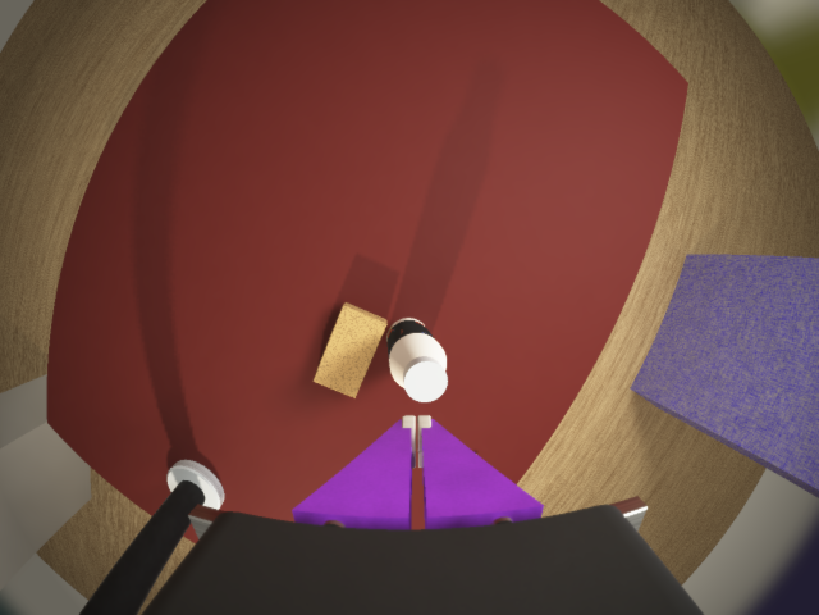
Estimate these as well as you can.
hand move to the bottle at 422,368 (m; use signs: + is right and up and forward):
+0.01, +0.00, +0.08
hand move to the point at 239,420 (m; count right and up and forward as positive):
-0.21, -0.11, +0.20
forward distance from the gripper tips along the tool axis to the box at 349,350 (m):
0.19
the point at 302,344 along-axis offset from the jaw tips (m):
0.21
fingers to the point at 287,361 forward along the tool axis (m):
0.21
